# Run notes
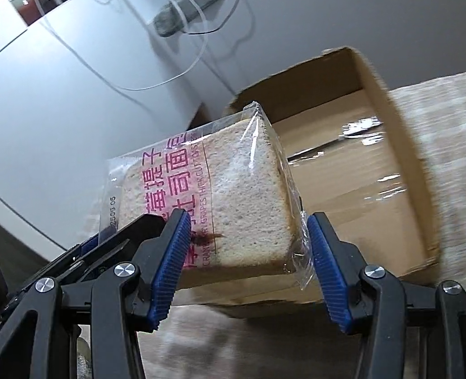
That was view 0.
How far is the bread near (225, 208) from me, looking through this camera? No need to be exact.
It's 12 centimetres away.
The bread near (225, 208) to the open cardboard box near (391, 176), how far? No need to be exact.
About 16 centimetres, straight-line.
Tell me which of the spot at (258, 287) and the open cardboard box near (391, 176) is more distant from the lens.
Probably the open cardboard box near (391, 176).
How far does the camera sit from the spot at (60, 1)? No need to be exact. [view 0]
Maybe 57 centimetres.
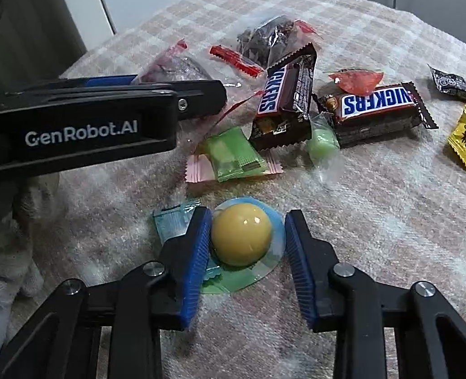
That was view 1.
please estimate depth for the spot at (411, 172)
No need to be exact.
Depth: 13 centimetres.
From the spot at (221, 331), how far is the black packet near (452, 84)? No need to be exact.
approx 21 centimetres
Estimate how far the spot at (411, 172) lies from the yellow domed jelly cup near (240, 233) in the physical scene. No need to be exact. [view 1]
They're about 10 centimetres apart.
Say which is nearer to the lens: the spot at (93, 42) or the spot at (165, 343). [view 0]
Closer: the spot at (165, 343)
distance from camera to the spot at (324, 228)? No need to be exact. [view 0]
10 centimetres, roughly.
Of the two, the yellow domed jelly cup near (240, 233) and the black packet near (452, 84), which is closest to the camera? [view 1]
The yellow domed jelly cup.
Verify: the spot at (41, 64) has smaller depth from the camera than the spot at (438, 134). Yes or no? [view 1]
no
